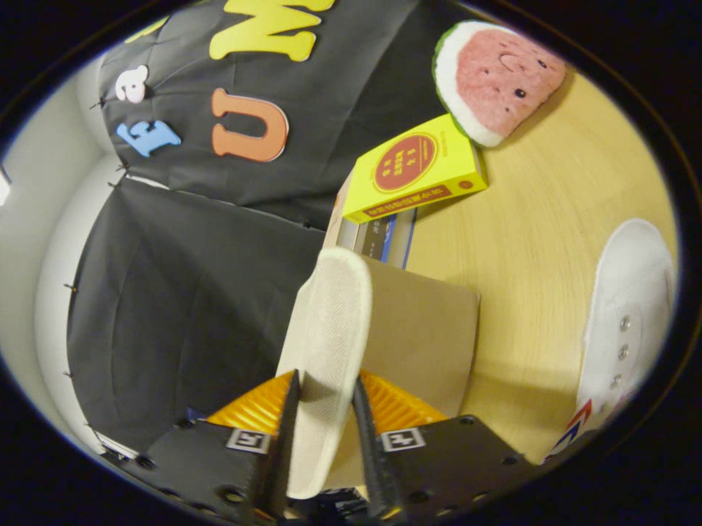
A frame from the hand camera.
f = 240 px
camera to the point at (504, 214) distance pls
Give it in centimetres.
23 cm.
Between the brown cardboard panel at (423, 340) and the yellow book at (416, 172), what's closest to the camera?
The brown cardboard panel.
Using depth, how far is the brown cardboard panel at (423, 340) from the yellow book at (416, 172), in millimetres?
285 mm.
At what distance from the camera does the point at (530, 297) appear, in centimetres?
17 cm.
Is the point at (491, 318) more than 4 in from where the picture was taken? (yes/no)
Yes.
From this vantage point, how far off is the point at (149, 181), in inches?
36 in.
